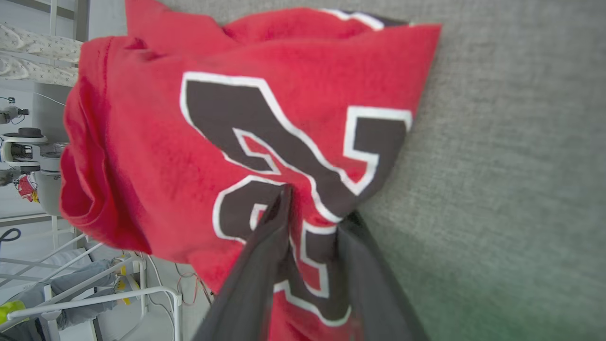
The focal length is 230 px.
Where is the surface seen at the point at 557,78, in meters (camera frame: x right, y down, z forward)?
(0.049, -0.018, 0.042)

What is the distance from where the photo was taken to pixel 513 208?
0.051 meters

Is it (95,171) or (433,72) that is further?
(95,171)

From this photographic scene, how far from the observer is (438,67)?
0.168 feet

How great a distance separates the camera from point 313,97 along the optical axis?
0.063m

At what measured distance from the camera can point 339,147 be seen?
0.064 m

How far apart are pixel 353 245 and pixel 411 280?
0.024m

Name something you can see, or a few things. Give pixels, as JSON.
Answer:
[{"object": "garment", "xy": [189, 142]}]

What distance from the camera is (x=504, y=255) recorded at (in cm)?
5.4

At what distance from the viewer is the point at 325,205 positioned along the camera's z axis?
70 millimetres

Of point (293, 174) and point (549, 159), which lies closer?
point (549, 159)

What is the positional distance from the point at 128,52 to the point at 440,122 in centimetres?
15.3

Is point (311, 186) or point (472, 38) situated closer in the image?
point (472, 38)

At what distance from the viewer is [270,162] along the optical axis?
0.081 meters

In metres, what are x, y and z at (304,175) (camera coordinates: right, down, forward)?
(0.001, 0.002, 0.075)

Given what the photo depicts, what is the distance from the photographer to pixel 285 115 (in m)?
0.069
